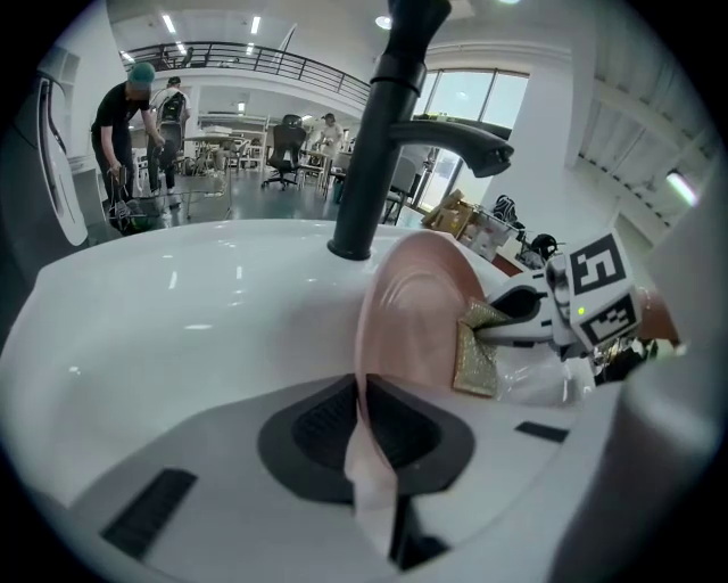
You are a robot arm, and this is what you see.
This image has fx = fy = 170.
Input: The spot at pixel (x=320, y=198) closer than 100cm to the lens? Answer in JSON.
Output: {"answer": false}
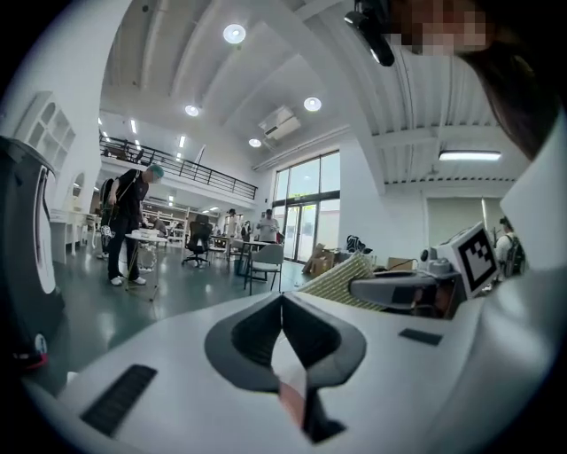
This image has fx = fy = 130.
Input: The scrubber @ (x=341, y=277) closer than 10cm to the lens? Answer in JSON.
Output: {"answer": false}
